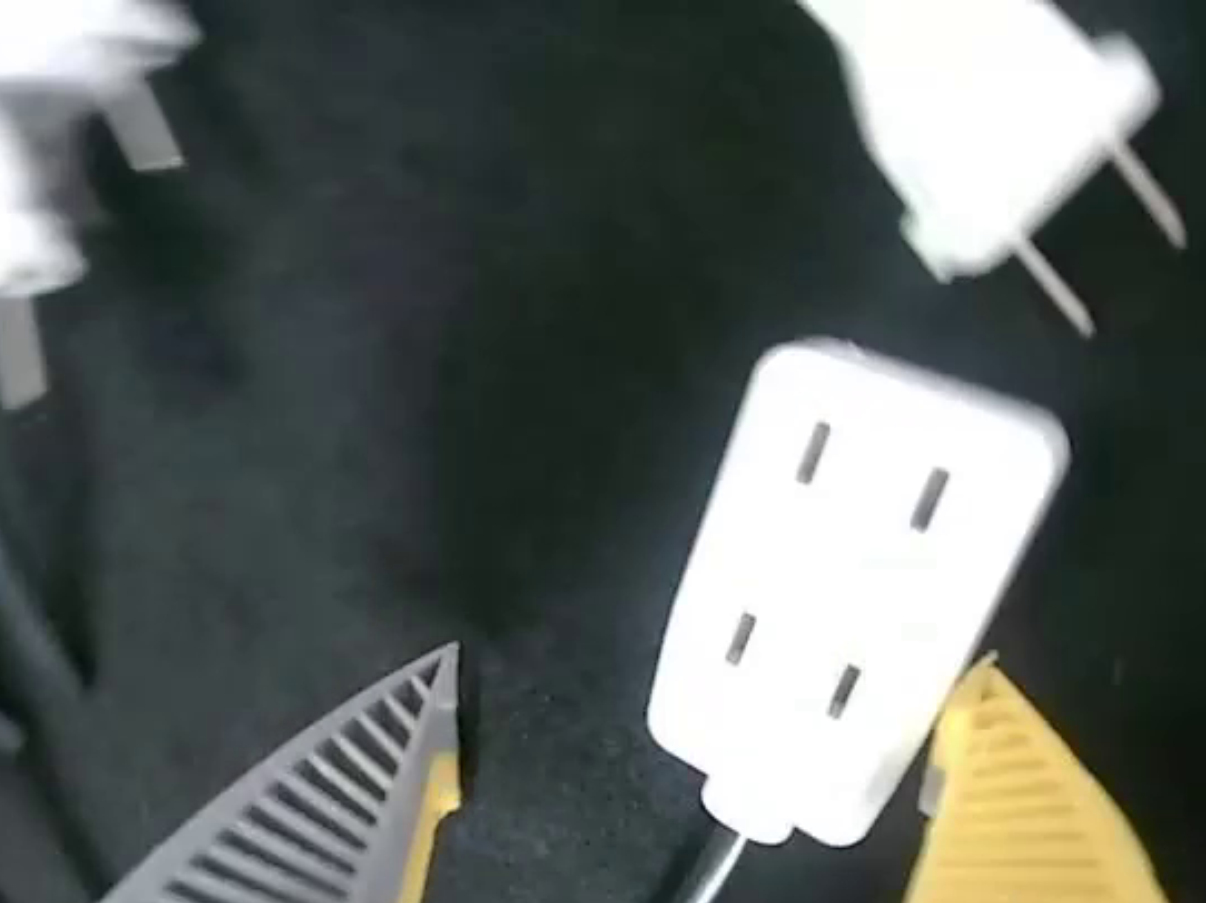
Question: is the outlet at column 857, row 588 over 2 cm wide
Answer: yes

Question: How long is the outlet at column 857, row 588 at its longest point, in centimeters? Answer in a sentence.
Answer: I make the outlet at column 857, row 588 about 6.3 cm.

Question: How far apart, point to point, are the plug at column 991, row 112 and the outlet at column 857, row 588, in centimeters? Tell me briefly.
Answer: ~5.4 cm

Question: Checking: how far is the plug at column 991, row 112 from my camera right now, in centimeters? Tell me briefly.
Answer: Depth: 11.0 cm.

